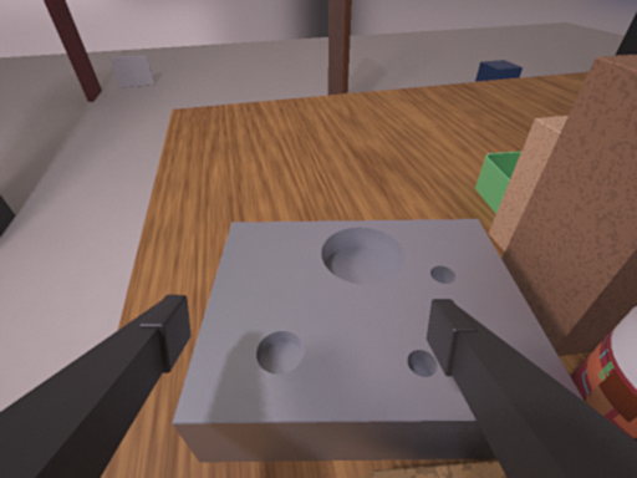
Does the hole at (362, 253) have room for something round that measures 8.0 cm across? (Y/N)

N.

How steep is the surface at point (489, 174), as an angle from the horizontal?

90°.

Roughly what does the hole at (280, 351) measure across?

2.4 cm.

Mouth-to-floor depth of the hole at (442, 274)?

1.3 cm.

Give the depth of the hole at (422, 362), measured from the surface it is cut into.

1.6 cm.

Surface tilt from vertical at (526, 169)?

0°.

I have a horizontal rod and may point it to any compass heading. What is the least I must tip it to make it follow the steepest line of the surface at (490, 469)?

2°.

